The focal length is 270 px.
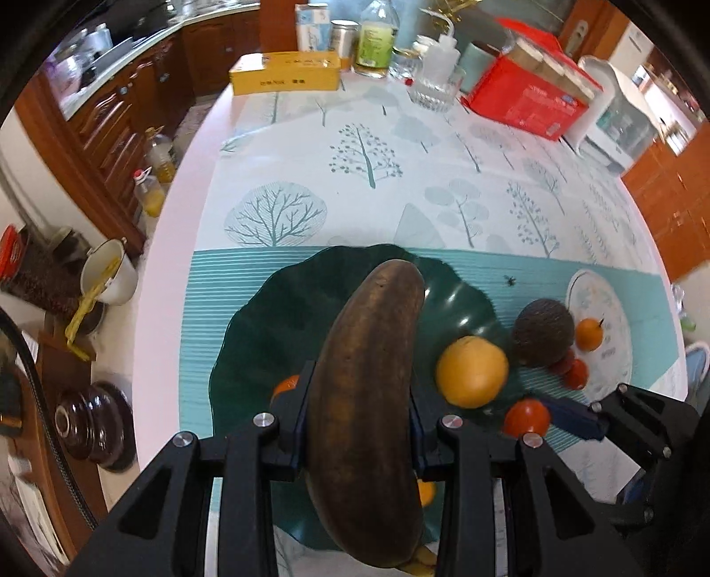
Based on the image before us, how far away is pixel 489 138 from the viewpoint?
36.4cm

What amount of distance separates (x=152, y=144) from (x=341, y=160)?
128.9 centimetres

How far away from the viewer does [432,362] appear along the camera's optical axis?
207 millimetres

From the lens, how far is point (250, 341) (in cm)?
18.2

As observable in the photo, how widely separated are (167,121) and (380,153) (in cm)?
163.3

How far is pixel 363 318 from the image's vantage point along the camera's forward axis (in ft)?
0.320

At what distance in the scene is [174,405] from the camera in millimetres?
174

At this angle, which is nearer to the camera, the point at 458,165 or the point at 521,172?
the point at 458,165

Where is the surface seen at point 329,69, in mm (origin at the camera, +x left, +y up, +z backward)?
(39, 366, -316)

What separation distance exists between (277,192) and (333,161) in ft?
0.249

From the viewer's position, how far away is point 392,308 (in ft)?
0.342

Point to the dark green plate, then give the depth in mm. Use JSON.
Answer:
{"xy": [266, 320], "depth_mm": 190}

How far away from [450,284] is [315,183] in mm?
170

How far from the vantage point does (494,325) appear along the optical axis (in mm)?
210

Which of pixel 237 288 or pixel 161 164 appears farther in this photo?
pixel 161 164

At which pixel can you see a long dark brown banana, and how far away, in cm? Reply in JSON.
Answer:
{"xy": [371, 396], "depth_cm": 7.8}

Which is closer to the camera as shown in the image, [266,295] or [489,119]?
[266,295]

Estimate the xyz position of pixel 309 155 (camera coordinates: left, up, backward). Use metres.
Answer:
(0.051, 0.168, -0.282)

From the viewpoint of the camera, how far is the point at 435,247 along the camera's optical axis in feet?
0.844
